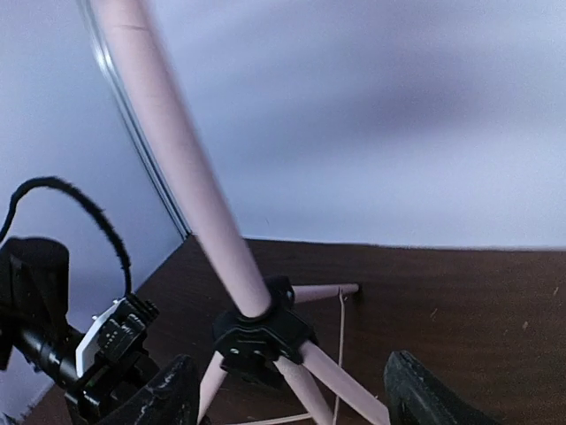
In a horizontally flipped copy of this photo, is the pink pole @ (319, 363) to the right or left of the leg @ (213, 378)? left
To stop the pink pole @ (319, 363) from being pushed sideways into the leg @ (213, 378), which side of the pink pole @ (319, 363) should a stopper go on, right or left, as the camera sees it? left
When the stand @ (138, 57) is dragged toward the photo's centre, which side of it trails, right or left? left
